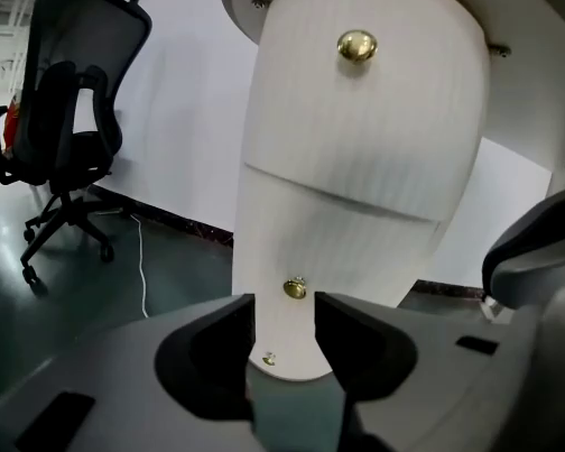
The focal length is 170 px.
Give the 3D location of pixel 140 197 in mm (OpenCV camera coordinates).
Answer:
(-788, -143, 772)

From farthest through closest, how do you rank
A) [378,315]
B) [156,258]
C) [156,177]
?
[156,177] → [156,258] → [378,315]

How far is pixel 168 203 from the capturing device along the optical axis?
2.424 ft

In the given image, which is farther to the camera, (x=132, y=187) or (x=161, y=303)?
(x=132, y=187)

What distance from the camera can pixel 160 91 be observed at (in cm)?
52.0

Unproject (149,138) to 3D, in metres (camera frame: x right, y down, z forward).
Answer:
(-0.637, -0.405, 0.622)

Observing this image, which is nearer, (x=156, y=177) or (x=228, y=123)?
(x=228, y=123)

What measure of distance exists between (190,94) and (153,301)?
76.6 cm

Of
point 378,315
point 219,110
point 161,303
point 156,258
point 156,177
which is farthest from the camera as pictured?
point 156,177

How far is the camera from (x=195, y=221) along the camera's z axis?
29.25 inches

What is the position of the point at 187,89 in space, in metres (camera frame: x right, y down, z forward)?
(-0.386, -0.542, 0.503)

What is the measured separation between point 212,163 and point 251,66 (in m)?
0.387

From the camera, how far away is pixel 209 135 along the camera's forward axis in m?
0.566

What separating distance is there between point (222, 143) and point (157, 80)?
48.8cm

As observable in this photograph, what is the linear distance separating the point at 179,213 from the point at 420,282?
1156 millimetres

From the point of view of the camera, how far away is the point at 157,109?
21.92 inches

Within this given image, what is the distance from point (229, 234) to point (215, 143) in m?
0.387

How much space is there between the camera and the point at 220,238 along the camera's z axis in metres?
0.749

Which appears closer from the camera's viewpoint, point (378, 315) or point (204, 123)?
point (378, 315)

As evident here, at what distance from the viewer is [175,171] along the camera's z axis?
660 millimetres

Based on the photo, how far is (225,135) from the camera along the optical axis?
555 millimetres

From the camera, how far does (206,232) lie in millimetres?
754

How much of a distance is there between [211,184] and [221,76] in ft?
1.383
